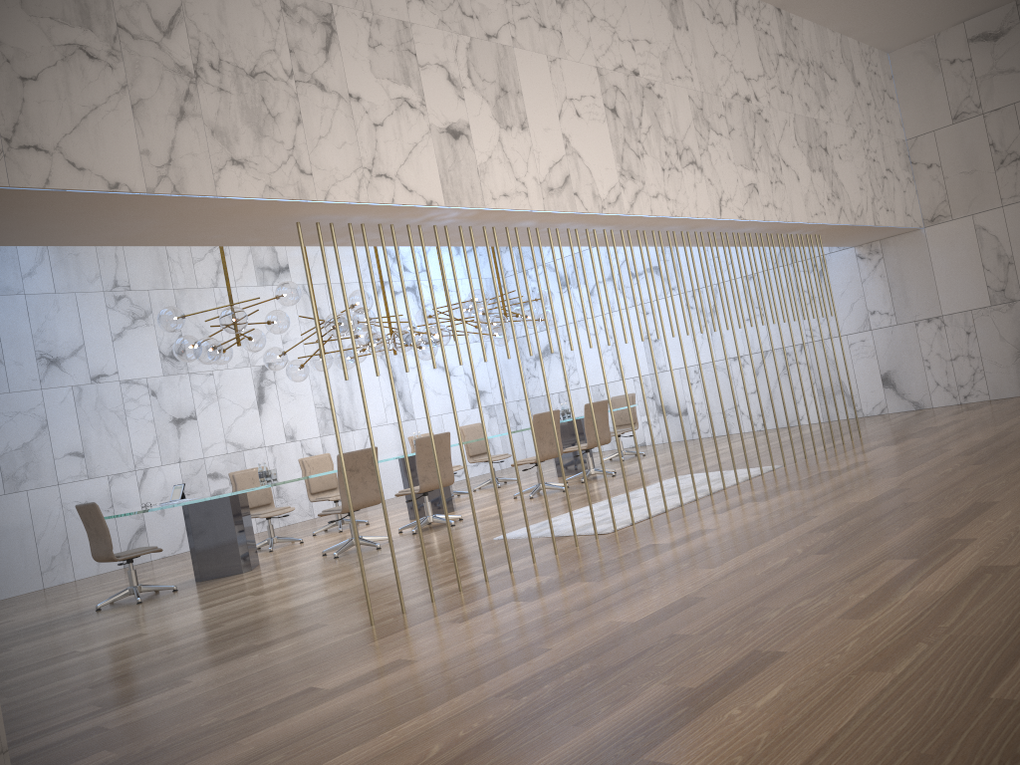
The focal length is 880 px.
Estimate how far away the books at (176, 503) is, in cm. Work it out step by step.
Opposite edges: (159, 506), (189, 500)
True size ~ 29.7 cm
Size in the image = sqrt((189 - 159)**2 + (506 - 500)**2) = 31 px
Distance = focal length * true size / size in the image = 880 * 29.7 / 31 = 843.1 cm
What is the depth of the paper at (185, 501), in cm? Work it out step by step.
Opposite edges: (163, 503), (206, 497)
True size ~ 40.9 cm
Size in the image = sqrt((206 - 163)**2 + (503 - 497)**2) = 43 px
Distance = focal length * true size / size in the image = 880 * 40.9 / 43 = 837.0 cm
